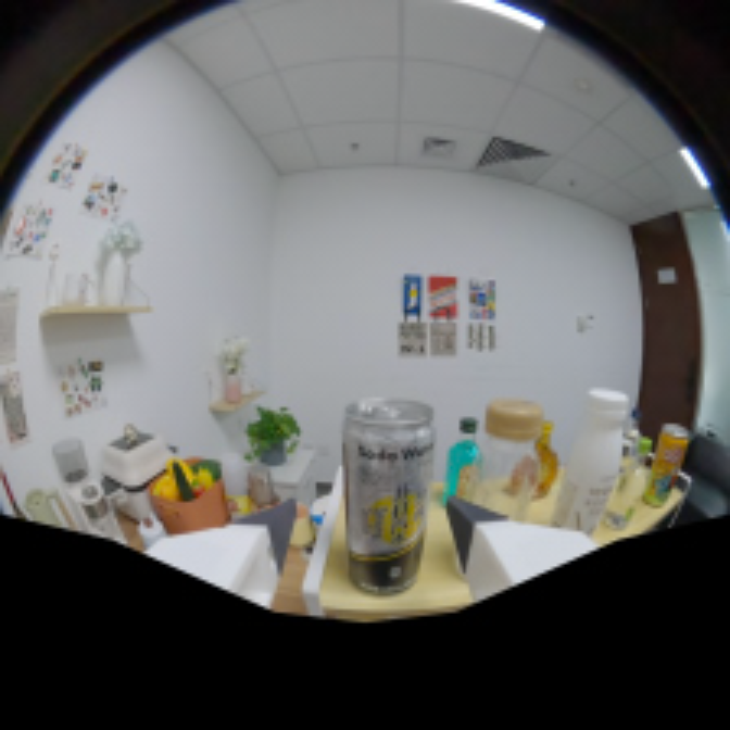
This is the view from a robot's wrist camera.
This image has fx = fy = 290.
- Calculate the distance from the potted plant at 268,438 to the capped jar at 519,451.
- 1305mm or so.
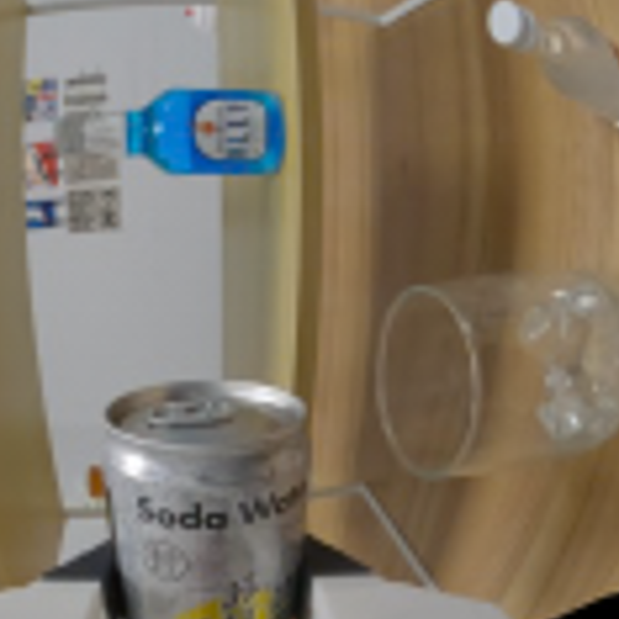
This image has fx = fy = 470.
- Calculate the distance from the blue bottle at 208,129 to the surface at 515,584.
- 323mm or so.
